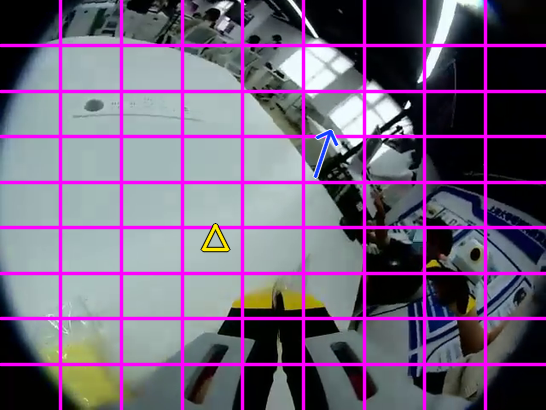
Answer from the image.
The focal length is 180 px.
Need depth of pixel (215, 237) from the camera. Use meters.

0.23m

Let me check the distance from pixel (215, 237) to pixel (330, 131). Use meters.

4.74m

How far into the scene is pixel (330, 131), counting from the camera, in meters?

4.29m

